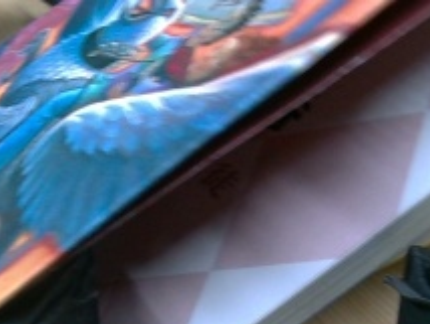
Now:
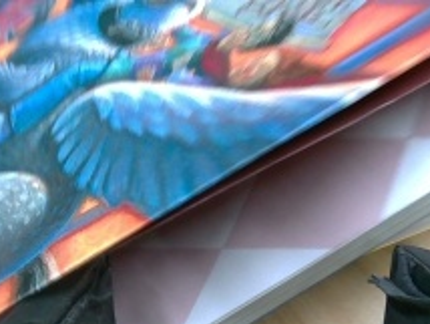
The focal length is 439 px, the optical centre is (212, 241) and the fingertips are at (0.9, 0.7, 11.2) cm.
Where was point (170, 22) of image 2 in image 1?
[146, 35]
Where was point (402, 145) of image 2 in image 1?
[420, 121]
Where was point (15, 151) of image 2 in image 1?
out of view
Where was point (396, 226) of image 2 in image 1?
[425, 220]
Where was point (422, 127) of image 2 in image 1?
out of view
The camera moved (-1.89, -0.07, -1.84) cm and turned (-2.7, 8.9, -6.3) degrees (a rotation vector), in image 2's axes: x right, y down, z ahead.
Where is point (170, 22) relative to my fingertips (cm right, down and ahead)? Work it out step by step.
Match in image 1: (146, 35)
Lens distortion: small
Corrected for the turn = (146, 35) rotated by (2.7, -8.9, 6.3) degrees = (98, -8)
Shift in x = 98 - 170 = -72 px
Pixels from centre = 98 - 212 = -114 px
Depth = (focal length * move right - pixels from centre * move ahead) / shift = (439 * (-1.89) - (-114) * (-1.84)) / (-72) = (-829.71 - 209.76) / (-72) = -1039.47 / (-72) = 14.4 cm
Right of the camera = (x - centre x) * depth / focal length = (170 - 212) * 14.4 / 439 = -1.4 cm
Down from the camera = (y - centre y) * depth / focal length = (22 - 241) * 14.4 / 439 = -7.2 cm
From the fingertips = (right, down, depth) - fingertips = (-1.4, -7.2, 14.4) - (0.9, 0.7, 11.2) = (-2.3, -7.9, 3.2) cm
Between the fingers? no
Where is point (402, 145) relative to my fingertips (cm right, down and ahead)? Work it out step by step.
Match in image 1: (420, 121)
Lens distortion: small
Corrected for the turn = (420, 121) rotated by (2.7, -8.9, 6.3) degrees = (356, 125)
Shift in x = 356 - 402 = -46 px
Pixels from centre = 356 - 212 = 144 px
Depth = (focal length * move right - pixels from centre * move ahead) / shift = (439 * (-1.89) - 144 * (-1.84)) / (-46) = (-829.71 - (-264.96)) / (-46) = -564.75 / (-46) = 12.3 cm
Right of the camera = (x - centre x) * depth / focal length = (402 - 212) * 12.3 / 439 = 5.3 cm
Down from the camera = (y - centre y) * depth / focal length = (145 - 241) * 12.3 / 439 = -2.7 cm
From the fingertips = (right, down, depth) - fingertips = (5.3, -2.7, 12.3) - (0.9, 0.7, 11.2) = (4.4, -3.4, 1.1) cm
Between the fingers? no
